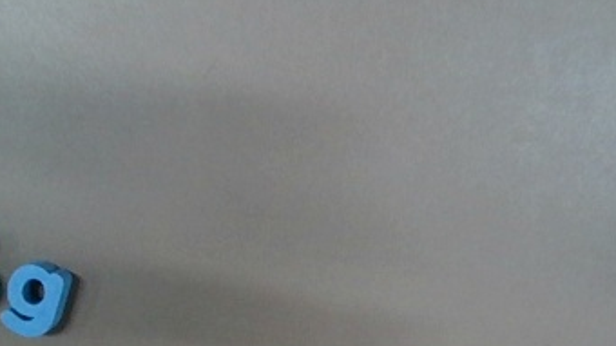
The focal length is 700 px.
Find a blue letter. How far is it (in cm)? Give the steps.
Pixel: (38, 285)
Edge pixels: (24, 336), (46, 263)
Apparent span = √((46 − 24)² + (336 − 263)²) = 76 px
True span ≈ 3.4 cm
Distance from the camera = focal length × true span ÷ apparent span = 700 × 3.4 ÷ 76 = 31.3 cm
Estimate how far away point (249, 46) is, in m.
0.279
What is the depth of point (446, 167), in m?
0.282
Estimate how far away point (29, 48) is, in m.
0.287
